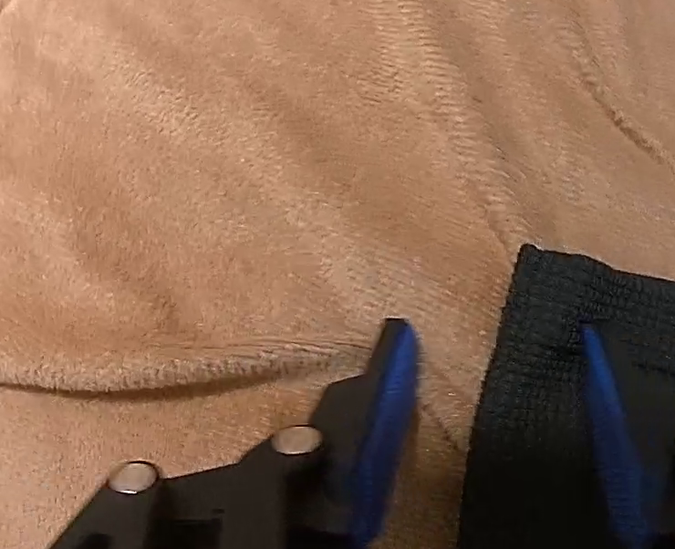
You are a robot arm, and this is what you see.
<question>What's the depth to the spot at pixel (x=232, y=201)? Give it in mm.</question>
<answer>Approximately 134 mm</answer>
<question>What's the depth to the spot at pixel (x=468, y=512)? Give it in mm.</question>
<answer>Approximately 111 mm</answer>
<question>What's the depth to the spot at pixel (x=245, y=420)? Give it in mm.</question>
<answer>Approximately 121 mm</answer>
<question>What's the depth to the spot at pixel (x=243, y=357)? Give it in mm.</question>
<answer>Approximately 123 mm</answer>
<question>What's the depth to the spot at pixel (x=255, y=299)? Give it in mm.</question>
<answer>Approximately 127 mm</answer>
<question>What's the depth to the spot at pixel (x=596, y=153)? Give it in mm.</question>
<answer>Approximately 132 mm</answer>
